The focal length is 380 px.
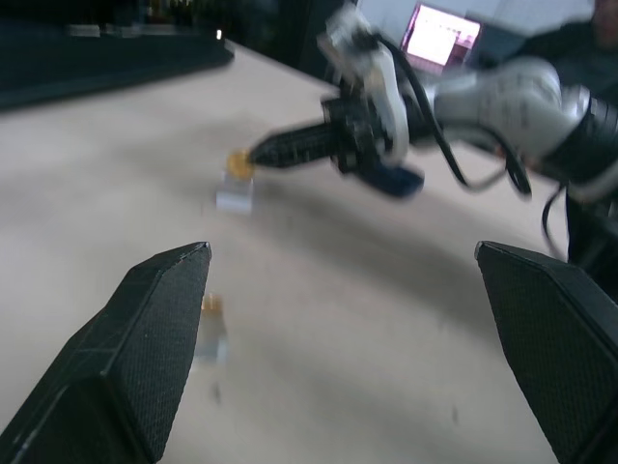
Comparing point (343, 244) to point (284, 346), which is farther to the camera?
point (343, 244)

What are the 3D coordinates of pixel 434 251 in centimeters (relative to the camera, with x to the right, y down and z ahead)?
(10.6, 1.7, 32.8)

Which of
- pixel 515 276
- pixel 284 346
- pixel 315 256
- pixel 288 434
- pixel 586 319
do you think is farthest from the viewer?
pixel 315 256

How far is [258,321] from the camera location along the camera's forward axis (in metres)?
0.225

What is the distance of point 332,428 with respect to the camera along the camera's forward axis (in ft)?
0.603

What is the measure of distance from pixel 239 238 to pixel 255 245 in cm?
1.3

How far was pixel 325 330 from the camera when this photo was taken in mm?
233

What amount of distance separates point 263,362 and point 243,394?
0.021 m

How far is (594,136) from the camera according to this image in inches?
10.80

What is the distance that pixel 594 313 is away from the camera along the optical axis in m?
0.063

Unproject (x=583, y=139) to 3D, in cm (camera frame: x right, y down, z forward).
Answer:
(20.0, -6.7, 27.6)

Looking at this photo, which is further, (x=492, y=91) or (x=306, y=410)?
(x=492, y=91)

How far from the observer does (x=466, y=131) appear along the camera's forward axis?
0.302 meters

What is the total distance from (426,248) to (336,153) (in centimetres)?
11.3

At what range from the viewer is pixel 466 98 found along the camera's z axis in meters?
0.294

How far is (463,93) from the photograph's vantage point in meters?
0.294

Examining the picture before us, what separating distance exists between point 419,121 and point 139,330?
0.901 ft

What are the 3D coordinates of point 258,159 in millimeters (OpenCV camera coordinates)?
(-40, -57, 301)

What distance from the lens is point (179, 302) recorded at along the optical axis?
8.0cm

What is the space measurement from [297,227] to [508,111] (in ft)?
0.594

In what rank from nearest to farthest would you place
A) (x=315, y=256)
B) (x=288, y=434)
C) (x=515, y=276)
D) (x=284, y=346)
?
(x=515, y=276), (x=288, y=434), (x=284, y=346), (x=315, y=256)

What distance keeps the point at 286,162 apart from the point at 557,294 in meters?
0.253

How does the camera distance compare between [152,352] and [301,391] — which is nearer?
[152,352]
